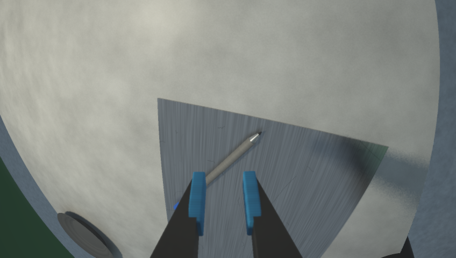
how far forward along the gripper's axis is the pen relative to the finger tips
Answer in centimeters. Answer: The along-axis distance from the fingertips to the pen works out to 6.7 cm.
Which side of the fingers is the spot at pixel 158,50 on, and how far over, in centimeters? Answer: Measured left/right from the fingertips, the spot at pixel 158,50 sits 5.3 cm to the left.
teleop check: sideways distance from claw to the pen, in centimeters? Answer: Relative to the jaws, the side-to-side position of the pen is 0.5 cm to the right.
does the gripper need to shift left to line up with the spot at pixel 58,185
Reply YES or NO. Answer: YES
